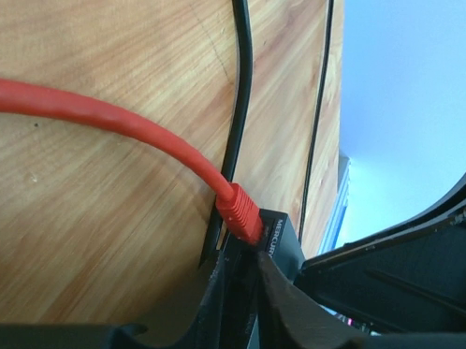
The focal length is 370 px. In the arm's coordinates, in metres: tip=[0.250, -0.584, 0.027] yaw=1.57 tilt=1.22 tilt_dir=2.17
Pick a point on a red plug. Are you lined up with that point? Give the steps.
Red plug: at (240, 213)
Spot straight below the gripper: (233, 261)
Error right in the image ≈ -0.005 m
Error up in the image ≈ 0.022 m
Image right, in the arm's axes = (cos(yaw), sin(yaw)) = (cos(1.57), sin(1.57)) = (0.001, 1.000)
Image up, in the arm's axes = (-sin(yaw), cos(yaw)) = (-1.000, 0.001)
Move = error right × image right + error up × image up = -0.005 × (0.001, 1.000) + 0.022 × (-1.000, 0.001) = (-0.022, -0.005) m
Goal = tip + move = (0.250, -0.584) + (-0.022, -0.005) = (0.228, -0.589) m
Length of the move = √((-0.022)² + (-0.005)²) = 0.023 m
Lined up (within 0.02 m)? 0.023 ≥ 0.02, so no
